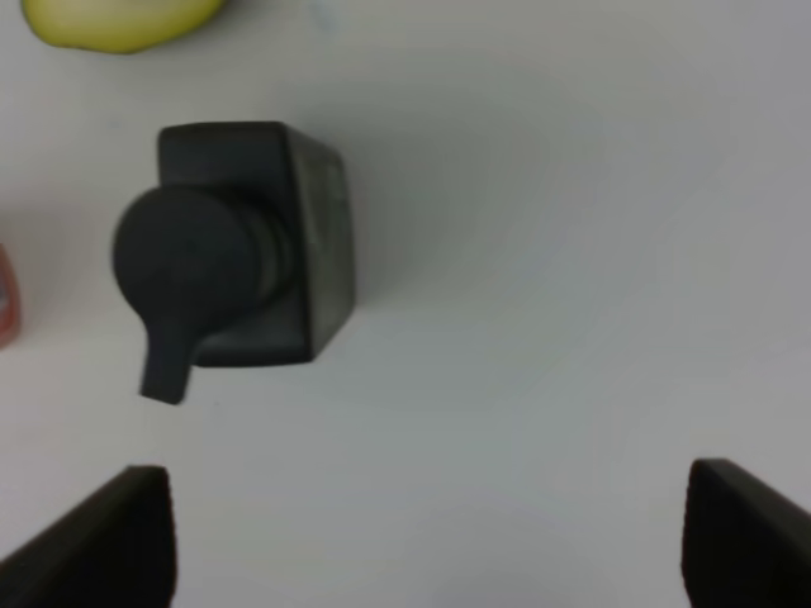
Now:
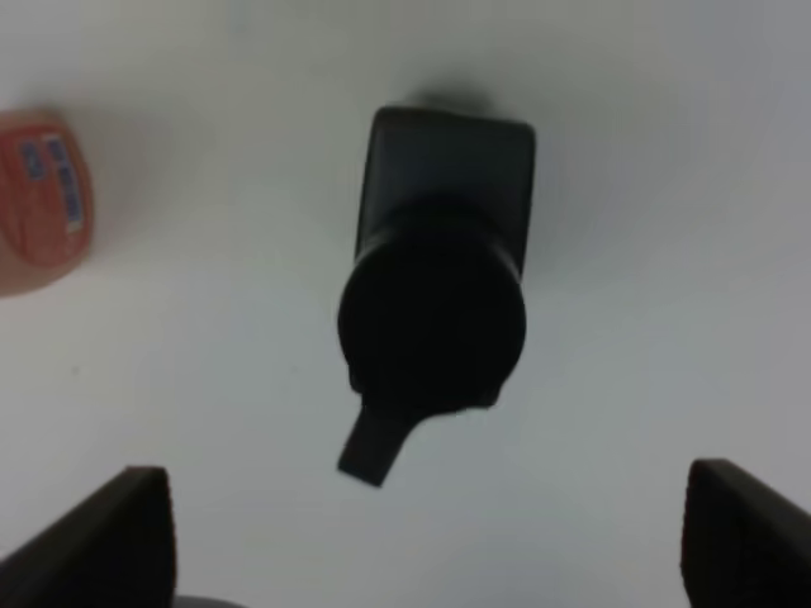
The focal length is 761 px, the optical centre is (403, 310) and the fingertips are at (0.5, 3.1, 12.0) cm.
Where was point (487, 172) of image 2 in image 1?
[249, 163]
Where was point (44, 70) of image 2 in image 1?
out of view
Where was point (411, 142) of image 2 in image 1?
[189, 151]
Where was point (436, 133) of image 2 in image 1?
[206, 140]
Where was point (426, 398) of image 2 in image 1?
[188, 311]
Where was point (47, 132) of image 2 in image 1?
out of view
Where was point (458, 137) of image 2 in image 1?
[222, 139]
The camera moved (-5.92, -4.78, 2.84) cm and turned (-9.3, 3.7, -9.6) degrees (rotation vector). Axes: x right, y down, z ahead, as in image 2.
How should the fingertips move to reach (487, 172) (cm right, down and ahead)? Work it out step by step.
In image 1: (249, 163)
Lens distortion: small
Corrected for the turn = (249, 163) rotated by (9.3, -3.7, 9.6) degrees = (228, -3)
Disparity in x = 228 - 487 = -259 px
Pixels from centre = 228 - 403 = -175 px
Depth = (focal length × move right - pixels from centre × move ahead) / disparity = (761 × (-5.92) - (-175) × 2.84) / (-259) = (-4505.12 - (-497)) / (-259) = -4008.12 / (-259) = 15.5 cm
Right of the camera = (x - centre x) × depth / focal length = (487 - 403) × 15.5 / 761 = 1.7 cm
Down from the camera = (y - centre y) × depth / focal length = (172 - 310) × 15.5 / 761 = -2.8 cm
From the fingertips = (right, down, depth) - fingertips = (1.7, -2.8, 15.5) - (0.5, 3.1, 12.0) = (1.2, -5.9, 3.5) cm
Between the fingers? no
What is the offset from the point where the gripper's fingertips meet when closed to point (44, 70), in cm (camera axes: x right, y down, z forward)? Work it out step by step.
In image 1: out of view, so can't triangulate
Depth by eye ≈ 24.7 cm
Right of the camera ≈ -11.5 cm
Down from the camera ≈ -7.7 cm
From the fingertips = (right, down, depth) - fingertips = (-11.5, -7.7, 24.7) - (0.5, 3.1, 12.0) = (-12.0, -10.8, 12.7) cm
Between the fingers? no
